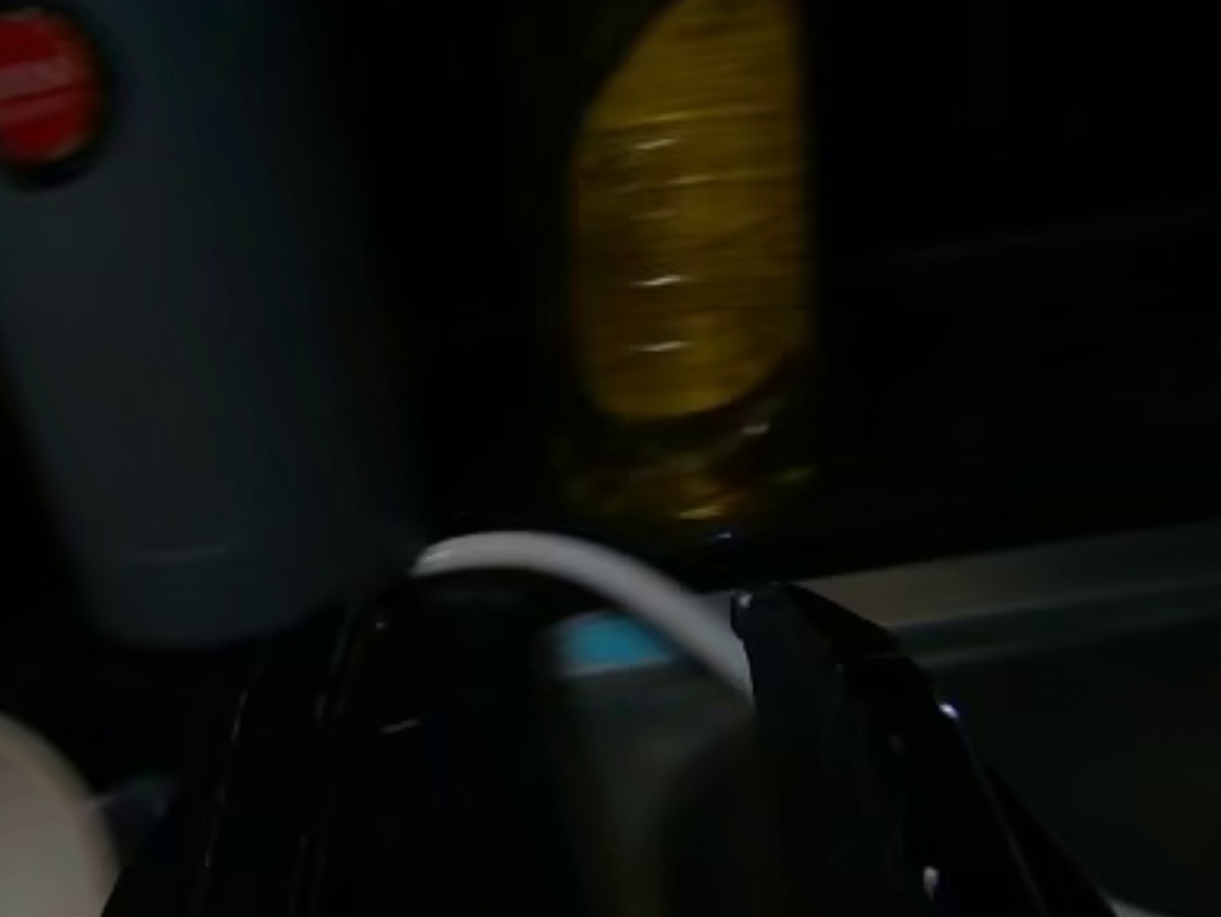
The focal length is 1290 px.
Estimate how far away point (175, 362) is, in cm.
31.7
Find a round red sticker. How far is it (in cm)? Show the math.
Location: (23, 64)
Opposite edges: (6, 6), (54, 173)
Size in the image = √((54 − 6)² + (173 − 6)²) = 174 px
Actual size ≈ 3.7 cm
Depth = focal length × actual size / size in the image = 1290 × 3.7 / 174 = 27.4 cm
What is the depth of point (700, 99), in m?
0.36
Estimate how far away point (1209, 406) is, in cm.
40.4
